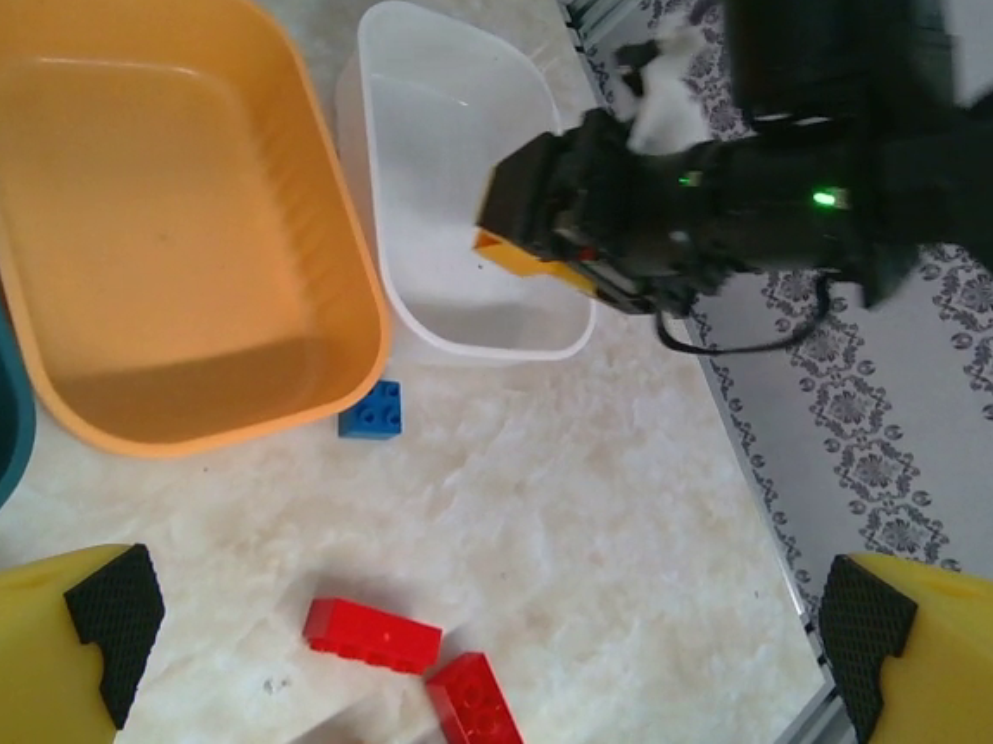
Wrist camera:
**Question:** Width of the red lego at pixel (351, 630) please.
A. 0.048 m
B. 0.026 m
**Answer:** B

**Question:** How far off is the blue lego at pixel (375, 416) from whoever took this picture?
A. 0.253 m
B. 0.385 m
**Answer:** B

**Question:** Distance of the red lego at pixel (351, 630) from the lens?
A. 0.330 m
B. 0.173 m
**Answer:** A

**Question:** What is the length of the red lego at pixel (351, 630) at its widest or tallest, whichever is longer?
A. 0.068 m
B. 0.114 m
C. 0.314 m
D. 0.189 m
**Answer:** A

